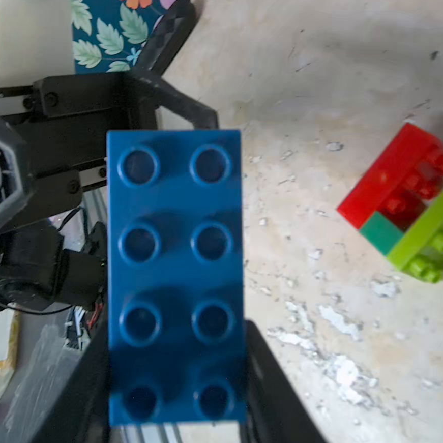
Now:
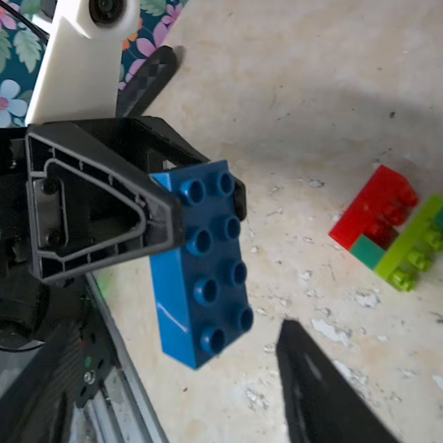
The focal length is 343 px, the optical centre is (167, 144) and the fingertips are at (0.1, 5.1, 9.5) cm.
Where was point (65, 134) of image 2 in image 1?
out of view
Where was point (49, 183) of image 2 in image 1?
out of view
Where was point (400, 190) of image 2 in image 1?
[430, 156]
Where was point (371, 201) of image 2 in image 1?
[391, 170]
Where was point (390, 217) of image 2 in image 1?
[418, 189]
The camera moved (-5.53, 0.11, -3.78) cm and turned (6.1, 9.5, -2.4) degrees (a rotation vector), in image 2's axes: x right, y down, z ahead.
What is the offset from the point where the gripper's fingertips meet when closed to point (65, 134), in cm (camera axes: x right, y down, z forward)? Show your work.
In image 1: out of view, so can't triangulate
Depth by eye: about 13.6 cm
Right of the camera = (x - centre x) * depth / focal length = (65 - 167) * 13.6 / 343 = -4.0 cm
Down from the camera = (y - centre y) * depth / focal length = (134 - 144) * 13.6 / 343 = -0.4 cm
From the fingertips = (right, down, depth) - fingertips = (-4.0, -0.4, 13.6) - (0.1, 5.1, 9.5) = (-4.1, -5.5, 4.1) cm
If I closed now, would that point be between the fingertips? no
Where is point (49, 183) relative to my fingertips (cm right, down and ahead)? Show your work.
In image 1: out of view, so can't triangulate
Depth by eye: about 13.8 cm
Right of the camera = (x - centre x) * depth / focal length = (49 - 167) * 13.8 / 343 = -4.7 cm
Down from the camera = (y - centre y) * depth / focal length = (183 - 144) * 13.8 / 343 = 1.6 cm
From the fingertips = (right, down, depth) - fingertips = (-4.7, 1.6, 13.8) - (0.1, 5.1, 9.5) = (-4.8, -3.5, 4.3) cm
If I closed now, would that point be between the fingertips? no
